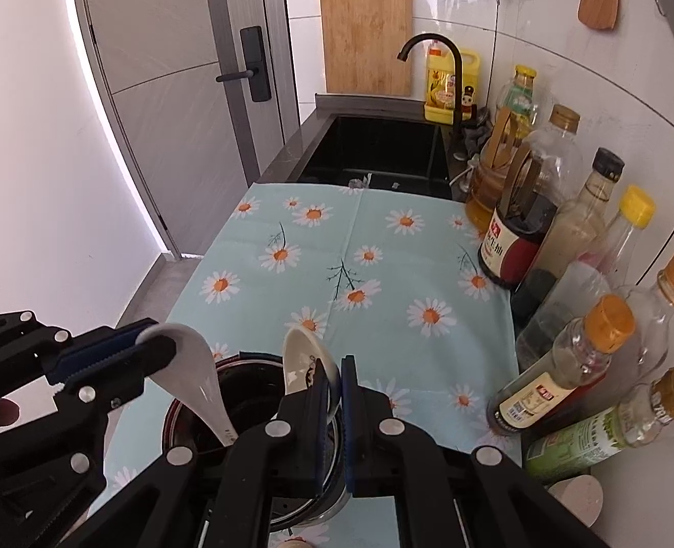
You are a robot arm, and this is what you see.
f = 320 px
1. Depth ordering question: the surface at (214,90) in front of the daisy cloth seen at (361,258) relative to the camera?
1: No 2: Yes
1
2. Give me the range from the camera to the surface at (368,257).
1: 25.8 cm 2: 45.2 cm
2
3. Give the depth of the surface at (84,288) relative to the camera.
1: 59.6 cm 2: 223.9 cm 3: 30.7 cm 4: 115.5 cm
4
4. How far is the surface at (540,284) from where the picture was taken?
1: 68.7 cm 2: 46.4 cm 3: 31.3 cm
3
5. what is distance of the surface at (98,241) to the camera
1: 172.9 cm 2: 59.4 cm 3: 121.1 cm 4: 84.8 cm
3
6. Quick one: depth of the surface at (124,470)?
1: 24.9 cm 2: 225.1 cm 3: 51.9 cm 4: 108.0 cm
1
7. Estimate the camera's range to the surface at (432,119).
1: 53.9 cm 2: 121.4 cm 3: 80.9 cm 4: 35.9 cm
3
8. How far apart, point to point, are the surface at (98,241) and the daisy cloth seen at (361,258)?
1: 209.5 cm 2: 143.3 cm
2
